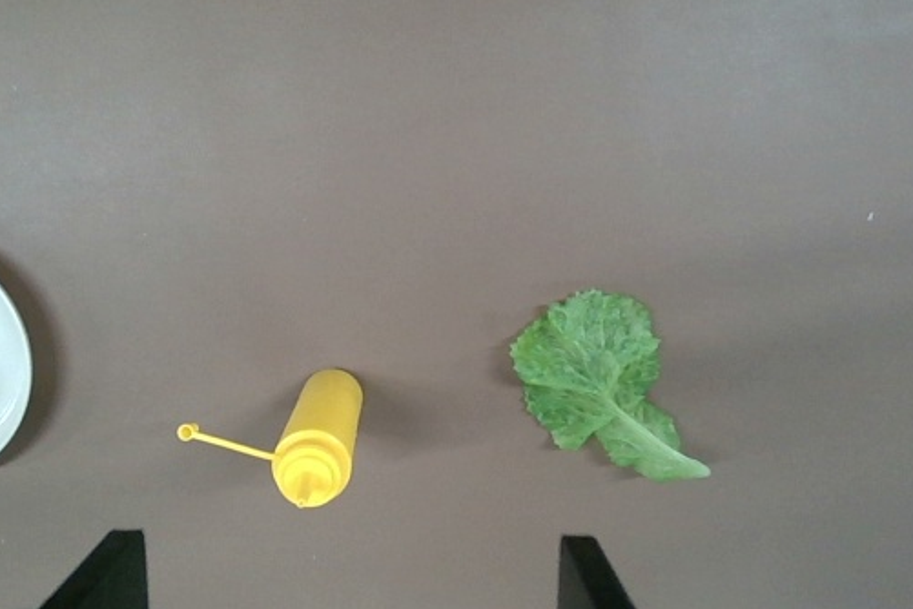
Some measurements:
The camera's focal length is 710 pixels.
Which half of the photo, right or left, would you crop off to get rid of the yellow squeeze bottle at (310,460)? Answer: Left.
Gripper yanks the green lettuce leaf sideways, camera view: which way does it go, right or left? Answer: Left.
Sweeping the green lettuce leaf away from the yellow squeeze bottle at (310,460) means moving it which way in the image, left or right? Answer: Right.
